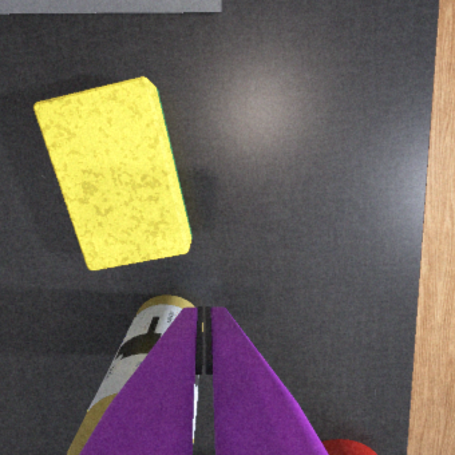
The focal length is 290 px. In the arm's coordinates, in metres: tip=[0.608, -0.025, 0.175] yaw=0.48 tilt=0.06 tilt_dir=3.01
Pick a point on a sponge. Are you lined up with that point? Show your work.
Sponge: at (117, 173)
Where the gripper would land: (212, 227)
Error right in the picture ≈ -0.060 m
Error up in the picture ≈ 0.043 m
Picture right, in the arm's axes = (cos(yaw), sin(yaw)) = (cos(0.48), sin(0.48)) = (0.887, 0.462)
Picture up, in the arm's axes = (-sin(yaw), cos(yaw)) = (-0.462, 0.887)
Move = error right × picture right + error up × picture up = -0.060 × (0.887, 0.462) + 0.043 × (-0.462, 0.887) = (-0.073, 0.010) m
New position = tip + move = (0.608, -0.025) + (-0.073, 0.010) = (0.535, -0.015) m
Length of the move = √((-0.073)² + 0.010²) = 0.074 m
Lined up (within 0.02 m)? 0.074 ≥ 0.02, so no
